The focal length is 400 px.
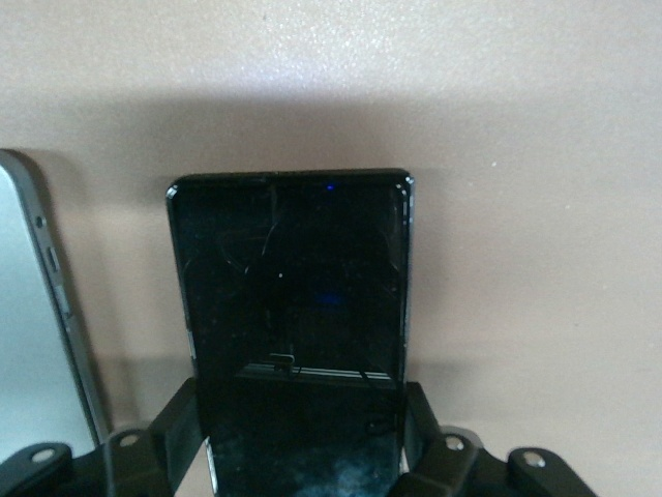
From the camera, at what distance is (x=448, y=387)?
150 mm

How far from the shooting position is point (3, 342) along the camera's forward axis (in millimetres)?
130

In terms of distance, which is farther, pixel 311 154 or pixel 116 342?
pixel 116 342

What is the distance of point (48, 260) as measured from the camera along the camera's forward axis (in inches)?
4.87

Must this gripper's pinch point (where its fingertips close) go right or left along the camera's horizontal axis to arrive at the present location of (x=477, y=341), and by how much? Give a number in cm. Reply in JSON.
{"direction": "right", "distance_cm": 6.2}

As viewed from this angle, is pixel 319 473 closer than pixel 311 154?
No

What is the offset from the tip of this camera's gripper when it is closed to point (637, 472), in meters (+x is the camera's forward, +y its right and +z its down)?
(0.003, 0.138, 0.033)

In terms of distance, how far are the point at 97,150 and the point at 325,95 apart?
0.227 ft

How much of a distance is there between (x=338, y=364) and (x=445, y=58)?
96 millimetres

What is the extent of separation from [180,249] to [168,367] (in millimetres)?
52

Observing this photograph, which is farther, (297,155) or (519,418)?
(519,418)

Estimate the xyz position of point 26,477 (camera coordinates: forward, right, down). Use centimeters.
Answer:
(9.5, -7.4, 5.5)

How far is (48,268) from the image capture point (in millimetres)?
124

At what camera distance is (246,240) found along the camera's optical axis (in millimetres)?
115

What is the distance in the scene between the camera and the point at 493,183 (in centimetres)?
12.3

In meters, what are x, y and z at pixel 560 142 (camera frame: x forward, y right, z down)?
(0.119, 0.068, -0.032)

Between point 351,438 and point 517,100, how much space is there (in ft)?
0.389

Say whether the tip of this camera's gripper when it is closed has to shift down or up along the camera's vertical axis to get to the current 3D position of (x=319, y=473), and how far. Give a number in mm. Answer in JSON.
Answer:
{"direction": "down", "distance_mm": 19}

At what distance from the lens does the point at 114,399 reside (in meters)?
0.149

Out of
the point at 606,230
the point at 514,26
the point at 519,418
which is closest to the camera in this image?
the point at 514,26

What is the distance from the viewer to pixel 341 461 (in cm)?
13.8

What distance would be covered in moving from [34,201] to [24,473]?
7.4cm

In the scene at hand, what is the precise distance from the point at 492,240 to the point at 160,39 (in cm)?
11.5

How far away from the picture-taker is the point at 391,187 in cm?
10.9

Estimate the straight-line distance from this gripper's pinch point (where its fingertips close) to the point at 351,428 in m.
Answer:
0.035

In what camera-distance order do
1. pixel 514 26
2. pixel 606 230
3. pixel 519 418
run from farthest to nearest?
pixel 519 418
pixel 606 230
pixel 514 26

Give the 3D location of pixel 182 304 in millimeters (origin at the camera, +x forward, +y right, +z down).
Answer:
(125, -47, 17)
